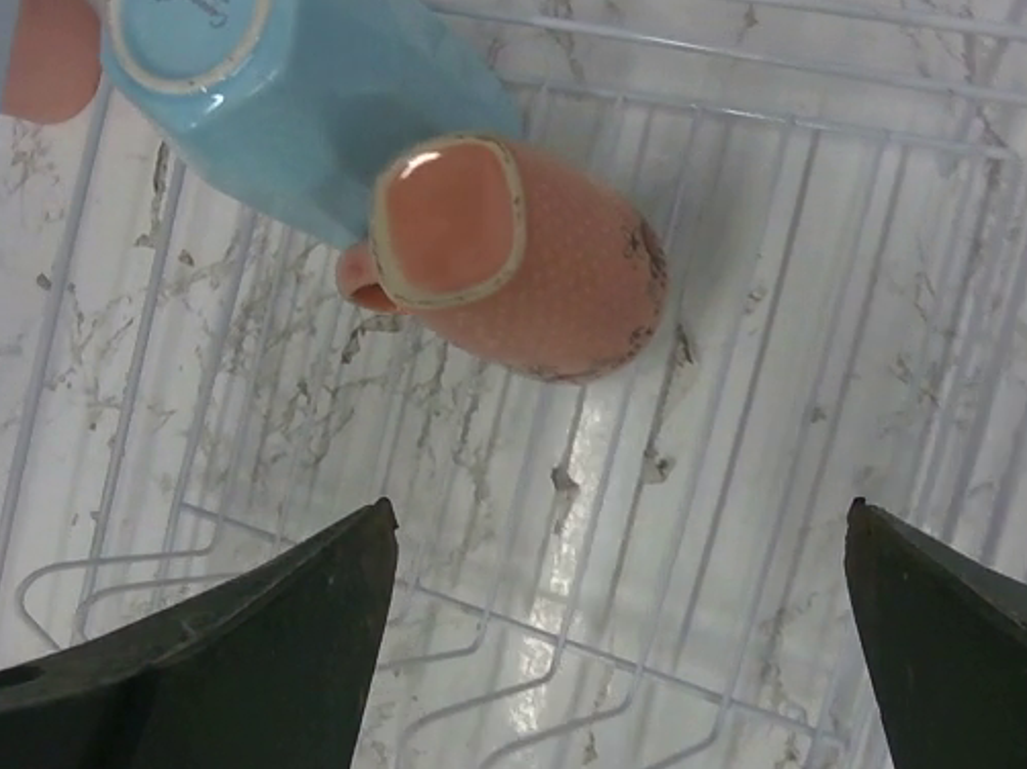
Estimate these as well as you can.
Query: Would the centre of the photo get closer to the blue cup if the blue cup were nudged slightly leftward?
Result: no
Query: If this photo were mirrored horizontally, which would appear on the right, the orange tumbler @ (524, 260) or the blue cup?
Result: the blue cup
